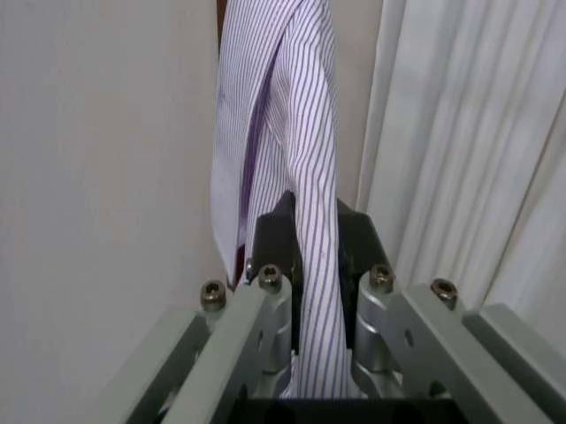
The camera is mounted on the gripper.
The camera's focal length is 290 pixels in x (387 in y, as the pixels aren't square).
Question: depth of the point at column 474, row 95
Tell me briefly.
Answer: 49.4 cm.

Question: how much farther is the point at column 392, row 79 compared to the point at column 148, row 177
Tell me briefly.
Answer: By about 11.3 cm.

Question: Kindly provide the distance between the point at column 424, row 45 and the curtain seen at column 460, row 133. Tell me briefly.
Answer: I get 14.1 cm.

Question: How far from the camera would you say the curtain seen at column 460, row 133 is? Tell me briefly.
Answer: Depth: 51.9 cm.

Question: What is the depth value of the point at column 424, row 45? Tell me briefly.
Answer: Approximately 53.3 cm.

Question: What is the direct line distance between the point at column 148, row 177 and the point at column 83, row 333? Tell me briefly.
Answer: Looks like 24.1 cm.

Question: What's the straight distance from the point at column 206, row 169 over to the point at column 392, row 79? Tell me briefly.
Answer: 39.8 cm

